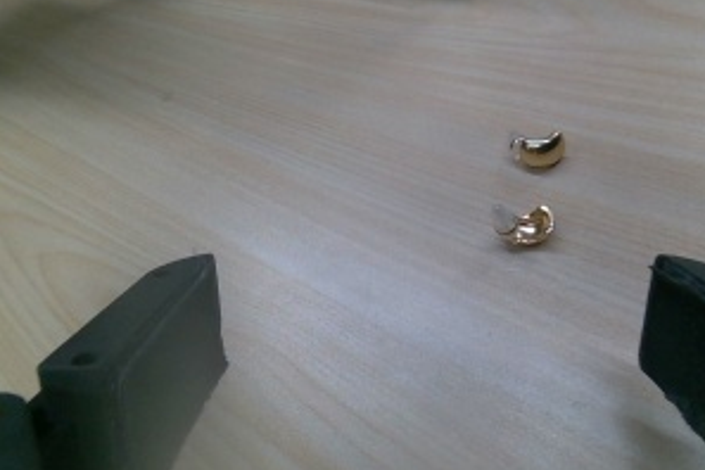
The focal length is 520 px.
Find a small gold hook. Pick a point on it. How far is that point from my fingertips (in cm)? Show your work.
Where the fingertips would meet: at (424, 276), depth ≈ 11.2 cm
Small gold hook: at (525, 229), depth ≈ 13.6 cm
Ahead = object depth - fingertip depth = 13.6 - 11.2 = 2.4 cm
Right of the fingertips ≈ 2.9 cm
Down from the fingertips ≈ -1.1 cm
Total distance = √(ahead² + right² + down²) = √(2.4² + 2.9² + (-1.1)²) = 3.9 cm
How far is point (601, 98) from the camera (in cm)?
16.0
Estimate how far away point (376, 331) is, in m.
0.14
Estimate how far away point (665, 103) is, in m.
0.15
